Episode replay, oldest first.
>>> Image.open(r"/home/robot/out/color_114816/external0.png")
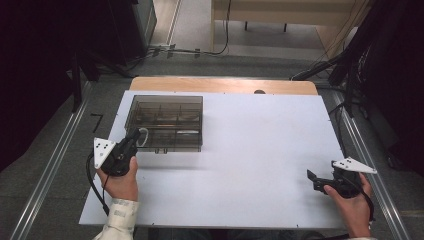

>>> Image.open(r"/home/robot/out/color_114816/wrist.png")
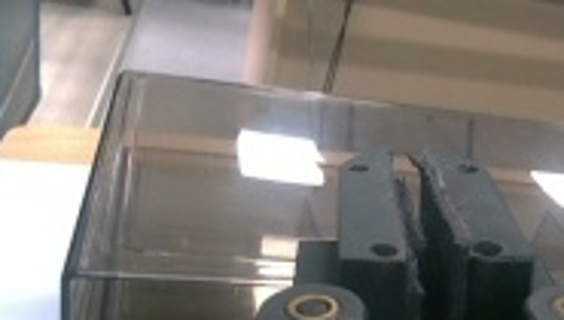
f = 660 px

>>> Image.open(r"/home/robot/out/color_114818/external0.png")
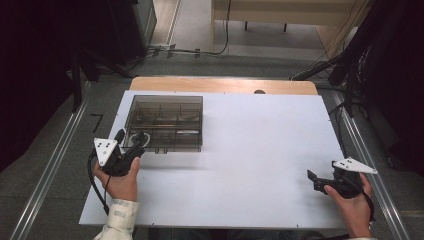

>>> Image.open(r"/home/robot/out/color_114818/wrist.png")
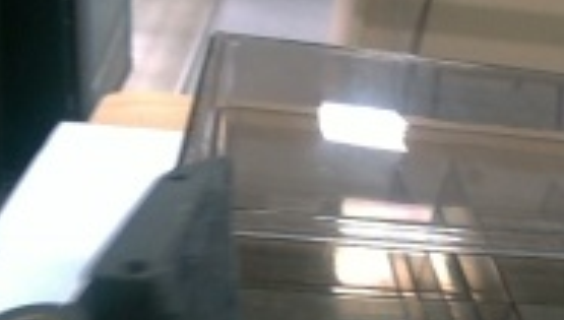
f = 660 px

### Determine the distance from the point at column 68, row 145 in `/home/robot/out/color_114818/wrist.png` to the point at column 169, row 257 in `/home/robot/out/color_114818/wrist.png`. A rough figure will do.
1ft.

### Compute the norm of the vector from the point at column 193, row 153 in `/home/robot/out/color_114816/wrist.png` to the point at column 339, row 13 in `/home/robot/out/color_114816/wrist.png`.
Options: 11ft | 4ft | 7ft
4ft

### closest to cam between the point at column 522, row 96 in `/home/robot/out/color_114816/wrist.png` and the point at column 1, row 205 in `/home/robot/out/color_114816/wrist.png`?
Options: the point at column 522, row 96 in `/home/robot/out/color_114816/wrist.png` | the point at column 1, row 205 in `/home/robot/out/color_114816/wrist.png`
the point at column 1, row 205 in `/home/robot/out/color_114816/wrist.png`

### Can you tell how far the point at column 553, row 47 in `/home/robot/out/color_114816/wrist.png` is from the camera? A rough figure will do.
5ft.

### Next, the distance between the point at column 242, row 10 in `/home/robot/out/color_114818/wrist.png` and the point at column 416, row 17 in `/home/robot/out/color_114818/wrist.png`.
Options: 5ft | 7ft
5ft

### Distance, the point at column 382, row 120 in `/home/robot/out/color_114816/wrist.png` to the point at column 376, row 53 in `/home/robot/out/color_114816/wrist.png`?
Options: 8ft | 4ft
4ft

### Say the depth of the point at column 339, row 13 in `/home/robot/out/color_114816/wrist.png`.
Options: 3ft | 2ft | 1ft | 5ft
5ft

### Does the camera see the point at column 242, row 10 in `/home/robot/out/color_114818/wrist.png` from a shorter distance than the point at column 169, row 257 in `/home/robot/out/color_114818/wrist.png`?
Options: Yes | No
No

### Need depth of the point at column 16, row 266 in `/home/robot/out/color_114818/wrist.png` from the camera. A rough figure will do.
1ft.

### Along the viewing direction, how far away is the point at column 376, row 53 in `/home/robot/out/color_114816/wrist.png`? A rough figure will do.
5ft.

